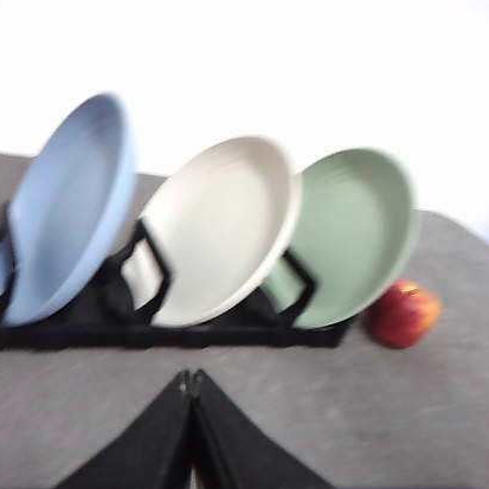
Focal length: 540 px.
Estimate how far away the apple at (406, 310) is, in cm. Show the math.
Physical span: about 7.8 cm
Edges: (378, 339), (427, 290)
Apparent span = sqrt((427 - 378)^2 + (339 - 290)^2) = 69 px
Distance from the camera = focal length * physical span / apparent span = 540 * 7.8 / 69 = 61.0 cm
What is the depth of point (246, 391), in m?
0.480
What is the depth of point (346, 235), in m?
0.572
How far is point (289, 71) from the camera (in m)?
0.824
